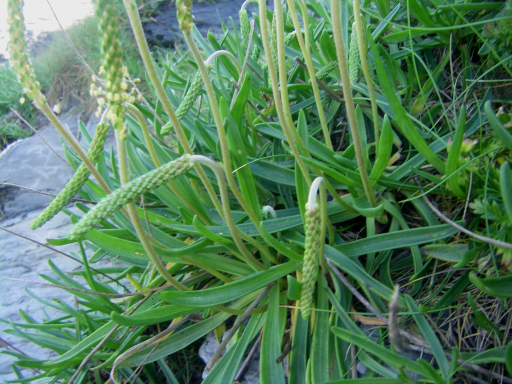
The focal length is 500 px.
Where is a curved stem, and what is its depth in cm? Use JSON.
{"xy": [219, 129], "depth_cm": 19.2}
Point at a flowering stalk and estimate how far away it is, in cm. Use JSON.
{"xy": [312, 249], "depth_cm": 18.9}
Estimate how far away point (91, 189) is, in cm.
30.0
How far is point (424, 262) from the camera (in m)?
0.241
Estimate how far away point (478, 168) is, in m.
0.230
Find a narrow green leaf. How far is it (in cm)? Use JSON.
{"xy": [228, 288], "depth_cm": 23.1}
